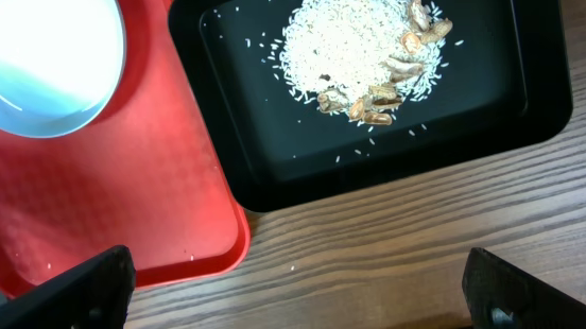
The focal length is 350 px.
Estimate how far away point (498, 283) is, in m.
0.078
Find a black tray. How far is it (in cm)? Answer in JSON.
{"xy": [496, 109], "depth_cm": 28.8}
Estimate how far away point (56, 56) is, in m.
0.310
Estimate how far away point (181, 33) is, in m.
0.267
